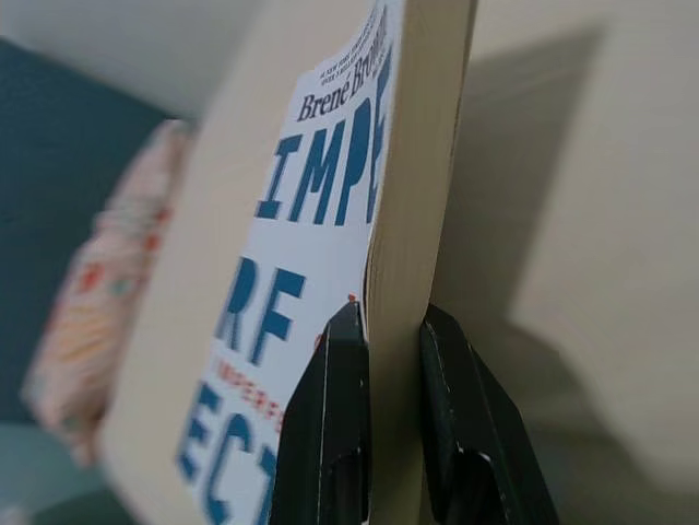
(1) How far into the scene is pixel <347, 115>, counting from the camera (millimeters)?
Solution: Approx. 161 millimeters.
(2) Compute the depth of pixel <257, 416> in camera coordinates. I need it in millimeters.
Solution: Approx. 164 millimeters.
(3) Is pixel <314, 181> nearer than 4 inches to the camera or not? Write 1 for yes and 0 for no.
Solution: 0
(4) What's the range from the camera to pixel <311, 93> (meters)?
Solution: Approx. 0.210 meters.
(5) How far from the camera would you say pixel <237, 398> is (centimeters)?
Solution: Approx. 18.0 centimeters.
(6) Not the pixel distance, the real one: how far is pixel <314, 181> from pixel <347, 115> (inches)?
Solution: Approx. 1.1 inches.
